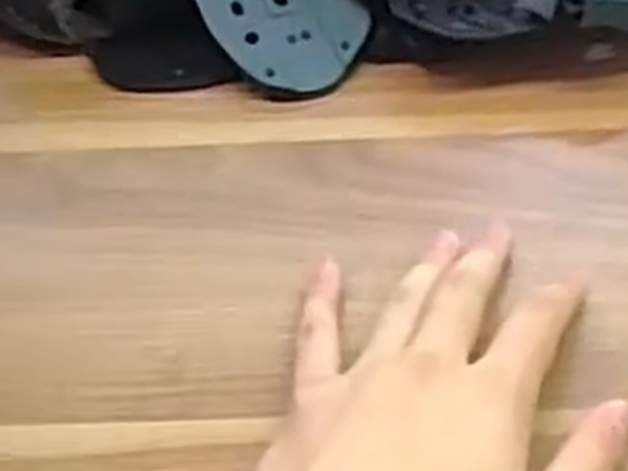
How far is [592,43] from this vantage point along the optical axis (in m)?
0.610

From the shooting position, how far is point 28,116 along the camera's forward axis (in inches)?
23.41

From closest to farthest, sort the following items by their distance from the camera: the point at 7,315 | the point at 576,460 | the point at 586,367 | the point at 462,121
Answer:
the point at 576,460
the point at 586,367
the point at 7,315
the point at 462,121

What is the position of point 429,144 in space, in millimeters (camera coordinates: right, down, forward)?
(50, -39, 557)

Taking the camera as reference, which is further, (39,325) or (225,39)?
(225,39)

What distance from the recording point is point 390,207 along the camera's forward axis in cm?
52.7

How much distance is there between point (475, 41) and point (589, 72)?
56 mm

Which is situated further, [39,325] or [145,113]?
[145,113]

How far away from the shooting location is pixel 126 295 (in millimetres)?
502

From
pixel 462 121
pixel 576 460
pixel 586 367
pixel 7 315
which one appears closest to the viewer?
pixel 576 460

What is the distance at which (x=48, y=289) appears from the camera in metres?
0.509

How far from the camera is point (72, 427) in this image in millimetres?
448

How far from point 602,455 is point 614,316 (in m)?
0.081

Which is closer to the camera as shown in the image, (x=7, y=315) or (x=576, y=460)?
(x=576, y=460)

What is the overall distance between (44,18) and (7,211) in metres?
0.121

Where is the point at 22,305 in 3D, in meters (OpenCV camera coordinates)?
(-0.113, 0.027, 0.503)

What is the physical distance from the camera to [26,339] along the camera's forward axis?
487mm

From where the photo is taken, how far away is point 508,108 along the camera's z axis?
0.576 meters

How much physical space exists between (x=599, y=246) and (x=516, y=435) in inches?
5.24

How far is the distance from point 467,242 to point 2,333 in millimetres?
180

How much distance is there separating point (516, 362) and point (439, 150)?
6.21 inches

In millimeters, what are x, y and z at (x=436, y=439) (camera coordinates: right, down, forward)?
(36, 60, 386)

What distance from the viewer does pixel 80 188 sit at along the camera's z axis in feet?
1.825
